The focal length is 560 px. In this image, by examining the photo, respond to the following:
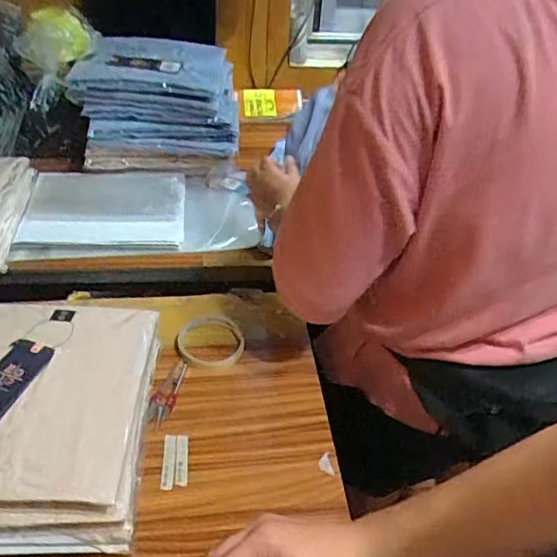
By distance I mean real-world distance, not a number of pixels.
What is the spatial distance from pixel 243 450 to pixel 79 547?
18.7 centimetres

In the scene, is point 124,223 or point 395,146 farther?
point 124,223

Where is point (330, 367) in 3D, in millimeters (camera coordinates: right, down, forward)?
(72, 123, 770)

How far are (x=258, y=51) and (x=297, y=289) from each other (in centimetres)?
74.2

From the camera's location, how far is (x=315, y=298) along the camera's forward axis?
23.63 inches

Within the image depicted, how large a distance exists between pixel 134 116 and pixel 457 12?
0.61 meters

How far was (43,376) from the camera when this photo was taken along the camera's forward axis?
1.851 ft

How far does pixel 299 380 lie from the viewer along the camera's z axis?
69.2 centimetres

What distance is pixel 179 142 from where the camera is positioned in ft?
3.08

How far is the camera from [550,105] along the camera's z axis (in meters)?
0.46

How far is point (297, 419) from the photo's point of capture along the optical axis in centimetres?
65.0

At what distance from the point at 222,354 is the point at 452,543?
37.1 centimetres

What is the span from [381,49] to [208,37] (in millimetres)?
777

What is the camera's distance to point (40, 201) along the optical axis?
883 mm

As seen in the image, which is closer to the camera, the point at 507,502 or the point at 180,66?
the point at 507,502

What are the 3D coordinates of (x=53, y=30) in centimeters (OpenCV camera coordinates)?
(-37.3, -41.1, 92.1)

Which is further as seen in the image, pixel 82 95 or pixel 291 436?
pixel 82 95

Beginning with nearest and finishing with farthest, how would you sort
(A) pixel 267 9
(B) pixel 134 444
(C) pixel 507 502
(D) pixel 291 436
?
(C) pixel 507 502
(B) pixel 134 444
(D) pixel 291 436
(A) pixel 267 9

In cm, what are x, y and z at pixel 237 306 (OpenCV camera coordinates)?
(-5.7, 3.9, 77.3)

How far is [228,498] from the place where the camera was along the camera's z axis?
1.880ft

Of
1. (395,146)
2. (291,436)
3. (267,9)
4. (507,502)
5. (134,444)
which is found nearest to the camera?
(507,502)

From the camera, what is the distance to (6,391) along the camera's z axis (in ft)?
1.78

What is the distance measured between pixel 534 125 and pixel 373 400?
0.41 m
